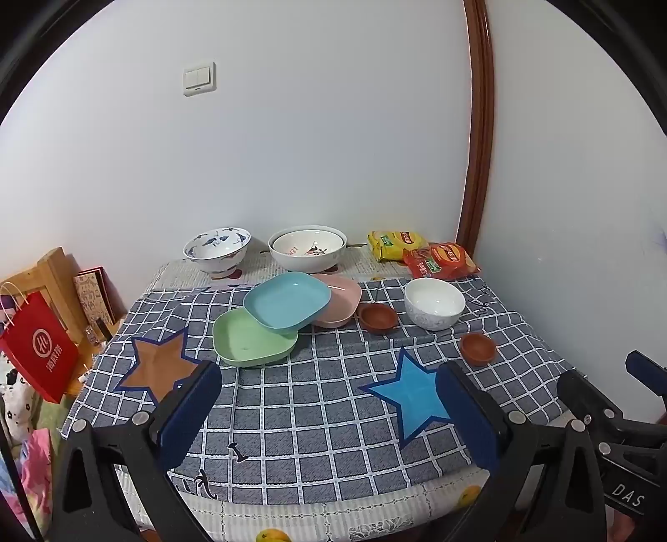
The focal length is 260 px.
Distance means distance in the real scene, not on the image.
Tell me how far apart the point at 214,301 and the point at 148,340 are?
165 millimetres

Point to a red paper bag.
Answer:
(40, 346)

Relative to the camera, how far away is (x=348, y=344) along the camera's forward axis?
0.416 m

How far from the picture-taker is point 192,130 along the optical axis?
0.506m

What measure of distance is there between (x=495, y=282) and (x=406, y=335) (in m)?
0.467

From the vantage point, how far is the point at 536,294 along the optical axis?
20.51 inches

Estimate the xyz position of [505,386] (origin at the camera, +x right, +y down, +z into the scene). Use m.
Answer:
(0.298, 0.162, 0.336)

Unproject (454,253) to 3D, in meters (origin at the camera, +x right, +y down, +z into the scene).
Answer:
(0.316, -0.092, 0.592)

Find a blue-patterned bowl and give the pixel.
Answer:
(218, 250)

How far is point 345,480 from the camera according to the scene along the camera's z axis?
0.244 metres

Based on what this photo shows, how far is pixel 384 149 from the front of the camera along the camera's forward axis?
0.627 metres

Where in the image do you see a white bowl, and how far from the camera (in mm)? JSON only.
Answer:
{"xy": [434, 302], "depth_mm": 494}

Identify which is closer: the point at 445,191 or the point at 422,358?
the point at 422,358

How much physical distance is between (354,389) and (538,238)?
596 millimetres

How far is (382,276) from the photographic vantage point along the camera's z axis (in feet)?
2.016

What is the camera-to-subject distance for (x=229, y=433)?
287mm

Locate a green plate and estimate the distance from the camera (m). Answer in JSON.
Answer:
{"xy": [254, 344], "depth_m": 0.419}

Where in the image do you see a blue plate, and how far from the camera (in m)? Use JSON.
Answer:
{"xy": [288, 301], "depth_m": 0.475}

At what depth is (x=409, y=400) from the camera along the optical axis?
0.337m

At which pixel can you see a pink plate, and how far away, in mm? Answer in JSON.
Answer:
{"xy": [340, 298], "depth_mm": 530}

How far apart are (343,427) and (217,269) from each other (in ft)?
1.475

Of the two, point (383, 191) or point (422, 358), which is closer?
point (422, 358)

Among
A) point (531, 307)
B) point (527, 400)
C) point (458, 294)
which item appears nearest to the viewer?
point (527, 400)
